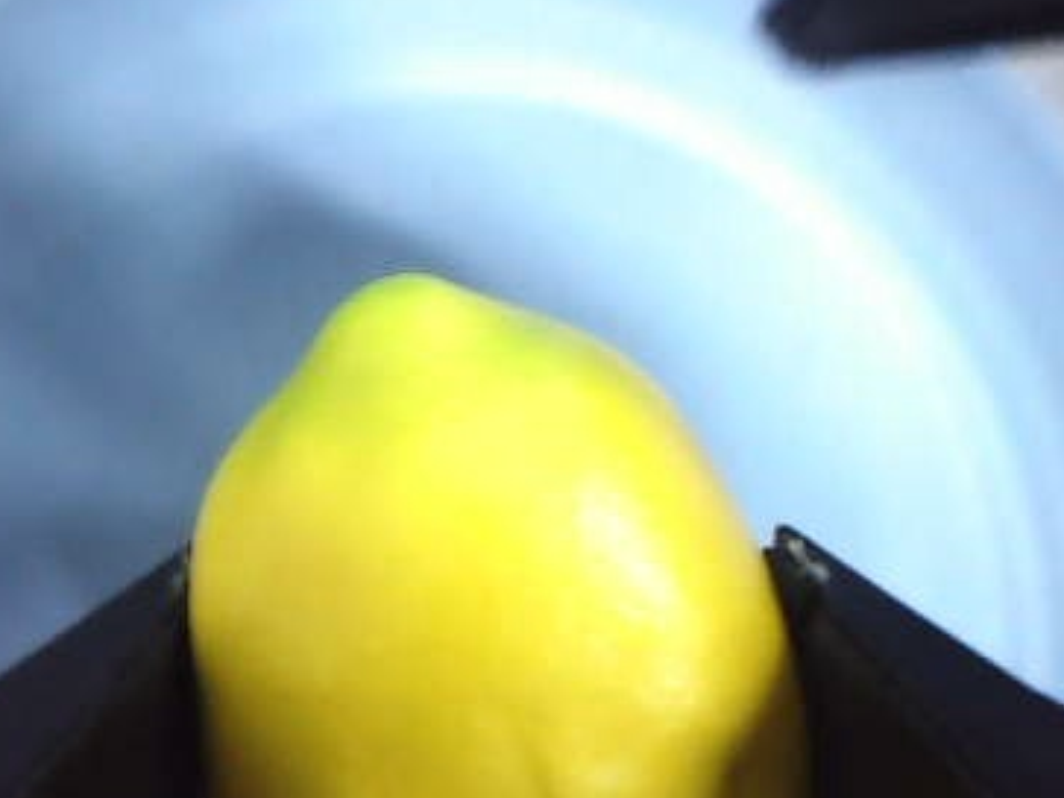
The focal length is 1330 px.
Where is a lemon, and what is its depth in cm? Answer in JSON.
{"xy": [508, 773], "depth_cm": 9.8}
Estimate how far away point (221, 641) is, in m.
0.111
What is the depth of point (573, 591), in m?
0.102
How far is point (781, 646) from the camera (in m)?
0.114
